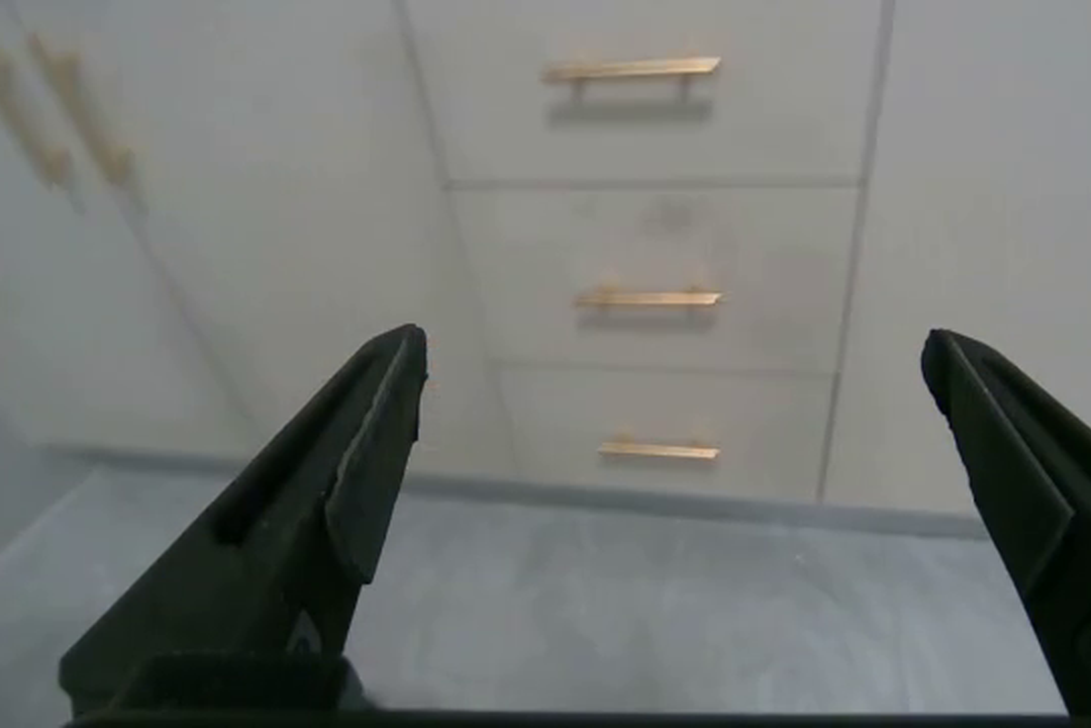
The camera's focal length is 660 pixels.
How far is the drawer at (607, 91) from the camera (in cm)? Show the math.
Real size: about 41.3 cm
Endpoints: (427, 91), (867, 91)
Size in pixels = 867 - 427 = 440 px
Depth = focal length * real size / size in pixels = 660 * 41.3 / 440 = 61.9 cm
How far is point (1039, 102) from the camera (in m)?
0.57
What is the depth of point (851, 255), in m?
0.70
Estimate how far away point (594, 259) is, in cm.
74.0
